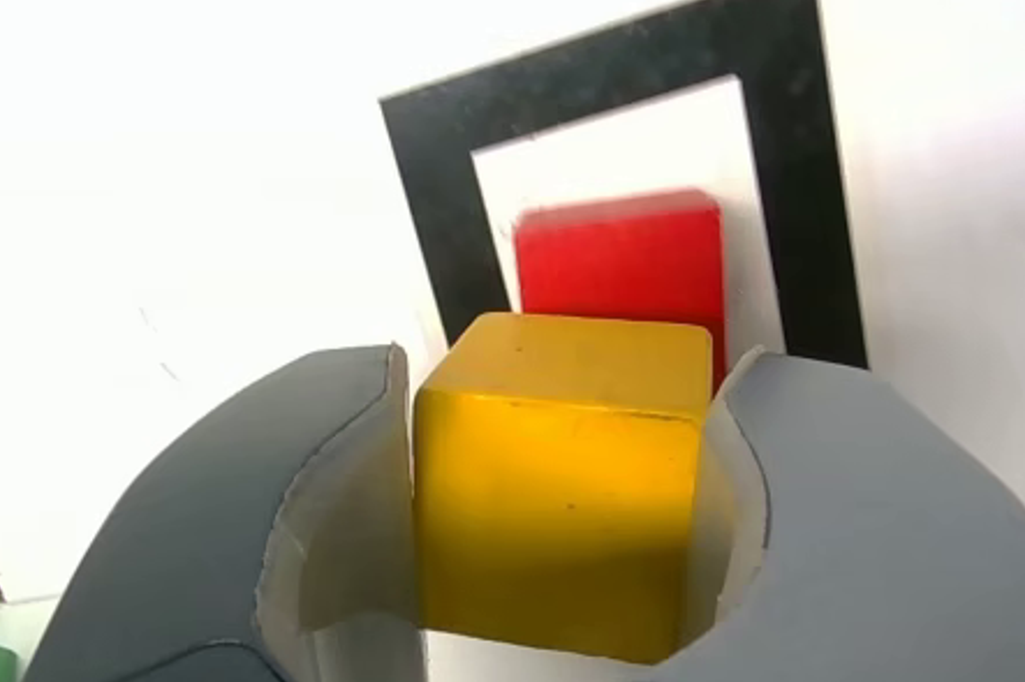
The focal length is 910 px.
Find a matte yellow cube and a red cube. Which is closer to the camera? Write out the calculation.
Matte yellow cube: at (556, 424), depth ≈ 11.9 cm
Red cube: at (637, 257), depth ≈ 17.8 cm
Depths: 11.9 < 17.8
Answer: matte yellow cube
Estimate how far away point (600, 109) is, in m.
0.207
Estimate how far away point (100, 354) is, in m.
0.251
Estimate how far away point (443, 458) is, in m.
0.125
